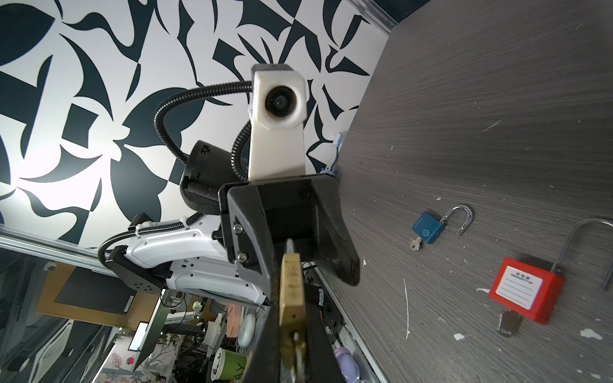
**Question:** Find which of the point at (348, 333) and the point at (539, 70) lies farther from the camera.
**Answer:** The point at (348, 333)

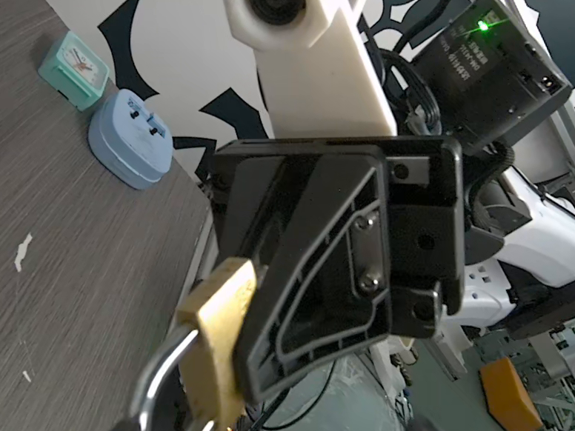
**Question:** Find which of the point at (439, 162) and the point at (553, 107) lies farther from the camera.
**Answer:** The point at (553, 107)

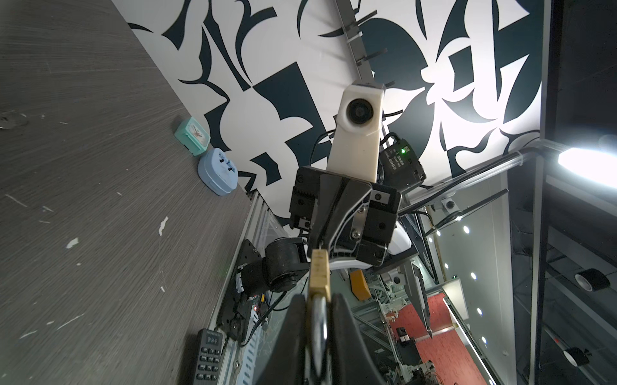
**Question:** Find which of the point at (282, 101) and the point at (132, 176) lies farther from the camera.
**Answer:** The point at (282, 101)

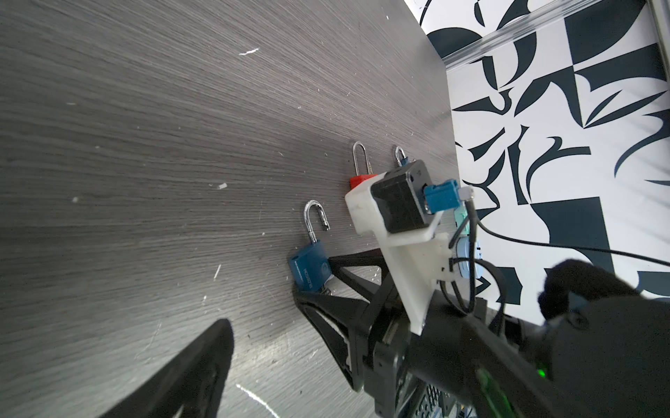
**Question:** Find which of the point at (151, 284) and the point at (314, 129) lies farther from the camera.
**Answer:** The point at (314, 129)

